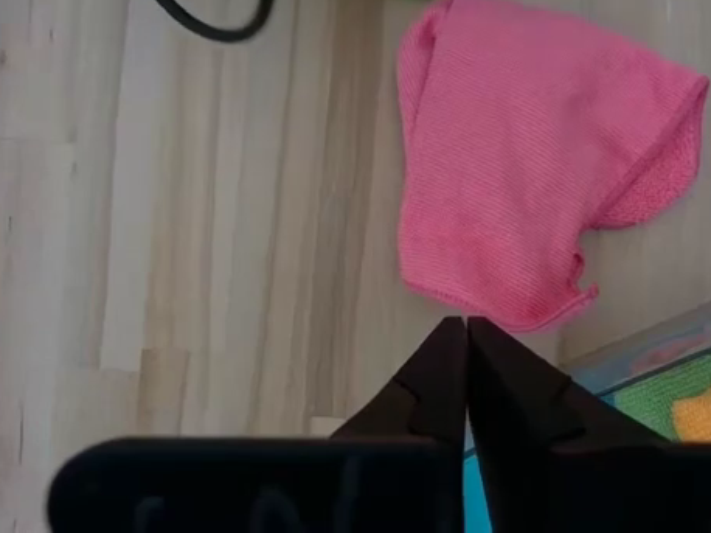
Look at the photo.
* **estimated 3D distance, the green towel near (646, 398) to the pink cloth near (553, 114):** 0.137 m
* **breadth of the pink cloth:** 0.144 m
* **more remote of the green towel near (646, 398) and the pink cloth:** The pink cloth
